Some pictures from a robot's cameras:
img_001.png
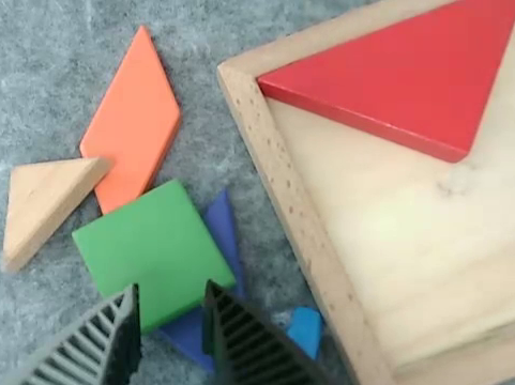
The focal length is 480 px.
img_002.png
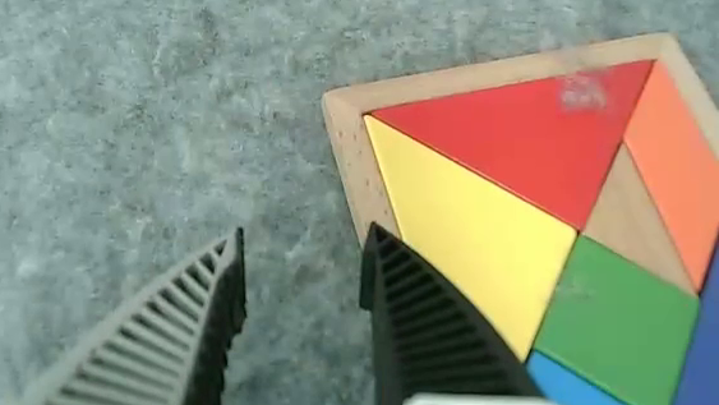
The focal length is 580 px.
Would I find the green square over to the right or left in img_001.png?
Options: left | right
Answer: left
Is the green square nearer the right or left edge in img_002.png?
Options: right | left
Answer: right
